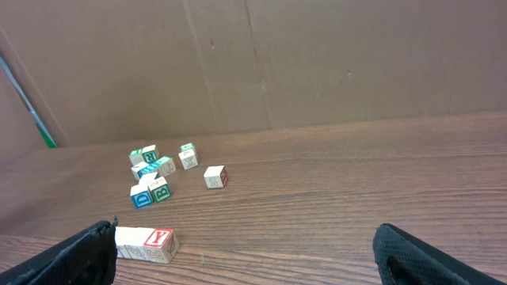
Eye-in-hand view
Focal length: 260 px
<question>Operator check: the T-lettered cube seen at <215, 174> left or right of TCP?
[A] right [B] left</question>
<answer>[B] left</answer>
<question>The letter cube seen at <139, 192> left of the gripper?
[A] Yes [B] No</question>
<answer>[A] Yes</answer>
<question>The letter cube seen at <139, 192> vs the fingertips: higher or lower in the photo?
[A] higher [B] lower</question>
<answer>[A] higher</answer>
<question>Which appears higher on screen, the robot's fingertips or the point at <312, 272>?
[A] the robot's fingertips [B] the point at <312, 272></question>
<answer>[A] the robot's fingertips</answer>
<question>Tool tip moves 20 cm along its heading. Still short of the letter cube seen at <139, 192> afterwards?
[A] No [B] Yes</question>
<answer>[B] Yes</answer>
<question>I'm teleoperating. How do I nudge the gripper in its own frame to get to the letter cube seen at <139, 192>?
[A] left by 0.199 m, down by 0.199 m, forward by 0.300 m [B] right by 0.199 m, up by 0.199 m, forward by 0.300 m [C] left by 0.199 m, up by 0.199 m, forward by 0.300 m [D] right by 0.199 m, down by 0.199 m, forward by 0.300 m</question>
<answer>[A] left by 0.199 m, down by 0.199 m, forward by 0.300 m</answer>
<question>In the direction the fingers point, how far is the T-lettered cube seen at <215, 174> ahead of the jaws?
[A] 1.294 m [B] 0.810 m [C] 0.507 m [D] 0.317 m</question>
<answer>[D] 0.317 m</answer>
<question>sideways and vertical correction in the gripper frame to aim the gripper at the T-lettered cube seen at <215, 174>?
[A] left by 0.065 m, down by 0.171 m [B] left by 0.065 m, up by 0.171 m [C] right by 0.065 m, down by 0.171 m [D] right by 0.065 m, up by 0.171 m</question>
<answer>[A] left by 0.065 m, down by 0.171 m</answer>
